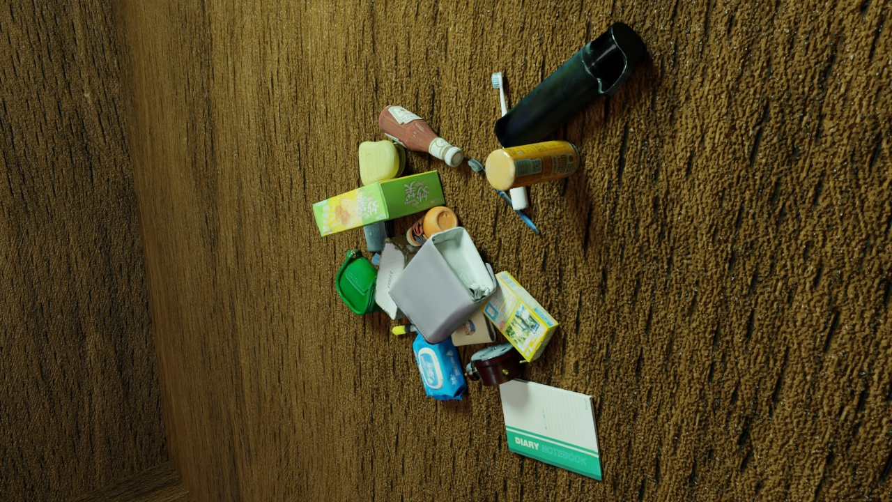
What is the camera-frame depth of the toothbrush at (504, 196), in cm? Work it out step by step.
Edge pixels: (468, 158), (540, 232)
True size parallel to the image plane ~ 17.3 cm
Size in the image = sqrt((540 - 468)**2 + (232 - 158)**2) = 103 px
Focal length ~ 640 px
Depth = focal length * true size / size in the image = 640 * 17.3 / 103 = 107.5 cm
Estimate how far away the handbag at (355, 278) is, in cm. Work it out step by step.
Edge pixels: (354, 248), (360, 315)
True size parallel to the image plane ~ 14.9 cm
Size in the image = sqrt((360 - 354)**2 + (315 - 248)**2) = 67 px
Depth = focal length * true size / size in the image = 640 * 14.9 / 67 = 142.3 cm
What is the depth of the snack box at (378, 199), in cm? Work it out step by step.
Edge pixels: (315, 218), (441, 186)
True size parallel to the image plane ~ 24.9 cm
Size in the image = sqrt((441 - 315)**2 + (218 - 186)**2) = 130 px
Depth = focal length * true size / size in the image = 640 * 24.9 / 130 = 122.6 cm
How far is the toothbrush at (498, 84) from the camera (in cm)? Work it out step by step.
Edge pixels: (494, 72), (520, 210)
True size parallel to the image plane ~ 22.7 cm
Size in the image = sqrt((520 - 494)**2 + (210 - 72)**2) = 140 px
Depth = focal length * true size / size in the image = 640 * 22.7 / 140 = 103.8 cm
